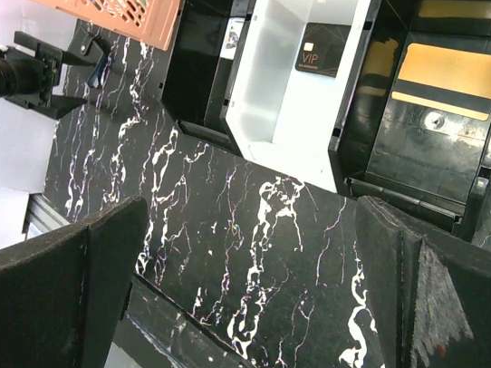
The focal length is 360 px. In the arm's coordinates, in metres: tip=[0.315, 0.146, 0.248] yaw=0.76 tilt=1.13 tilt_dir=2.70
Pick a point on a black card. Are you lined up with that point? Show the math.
Black card: pixel (324, 40)
Spot straight below the gripper: (403, 203)
Error right in the picture ≈ -0.072 m
Error up in the picture ≈ 0.177 m
Picture right, in the arm's axes = (cos(yaw), sin(yaw)) = (cos(0.76), sin(0.76)) = (0.725, 0.689)
Picture up, in the arm's axes = (-sin(yaw), cos(yaw)) = (-0.689, 0.725)
Move = error right × picture right + error up × picture up = -0.072 × (0.725, 0.689) + 0.177 × (-0.689, 0.725) = (-0.174, 0.079) m
Target = tip + move = (0.315, 0.146) + (-0.174, 0.079) = (0.141, 0.225) m
Length of the move = √((-0.174)² + 0.079²) = 0.191 m
Lined up (within 0.02 m)? 0.191 ≥ 0.02, so no
